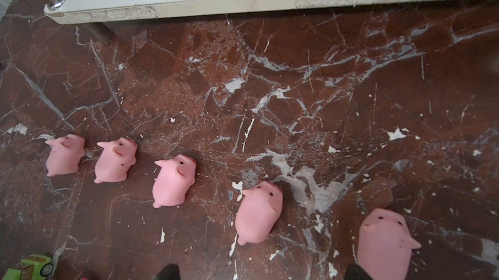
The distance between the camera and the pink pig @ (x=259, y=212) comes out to 17.4 centimeters.
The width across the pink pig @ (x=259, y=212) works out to 3.2 centimeters.
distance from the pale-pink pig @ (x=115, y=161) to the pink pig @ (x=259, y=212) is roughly 16.1 centimeters
